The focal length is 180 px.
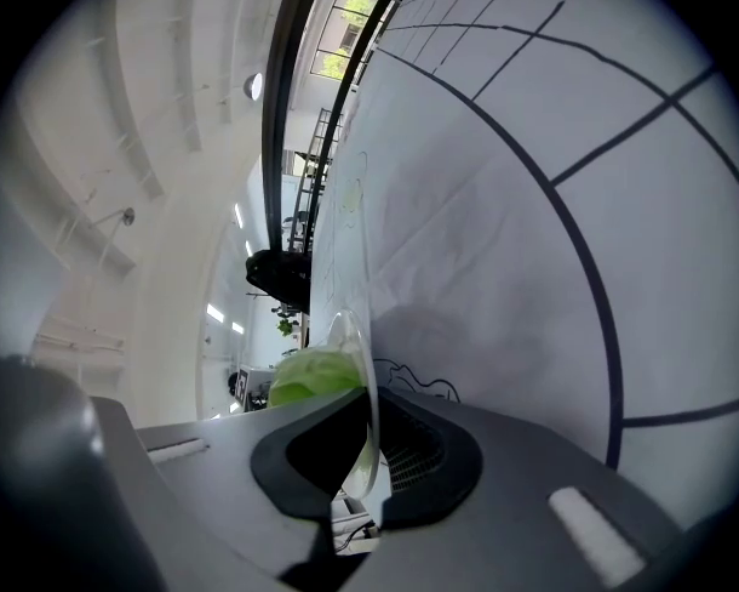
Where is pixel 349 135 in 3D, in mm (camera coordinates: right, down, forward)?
(-41, -328, 304)

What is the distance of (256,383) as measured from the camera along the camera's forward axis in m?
0.219

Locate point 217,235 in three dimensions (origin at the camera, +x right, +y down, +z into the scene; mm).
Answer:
(-2608, -1031, 2538)

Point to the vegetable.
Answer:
(311, 375)

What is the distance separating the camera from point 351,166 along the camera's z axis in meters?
0.259

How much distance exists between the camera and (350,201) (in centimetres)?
24.9

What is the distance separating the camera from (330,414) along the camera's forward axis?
7.1 centimetres

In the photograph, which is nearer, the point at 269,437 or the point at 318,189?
the point at 269,437

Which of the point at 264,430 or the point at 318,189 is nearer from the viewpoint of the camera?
the point at 264,430

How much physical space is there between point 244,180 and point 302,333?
3.591m

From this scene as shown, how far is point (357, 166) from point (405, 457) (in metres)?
0.303

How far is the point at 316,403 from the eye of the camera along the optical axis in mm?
80

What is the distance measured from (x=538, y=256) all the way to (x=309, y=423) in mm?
98

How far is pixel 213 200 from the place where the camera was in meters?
2.565

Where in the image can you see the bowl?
(357, 334)

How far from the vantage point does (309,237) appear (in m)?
1.115

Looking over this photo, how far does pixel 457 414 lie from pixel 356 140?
0.353m

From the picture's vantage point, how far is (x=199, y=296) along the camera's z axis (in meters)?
2.180
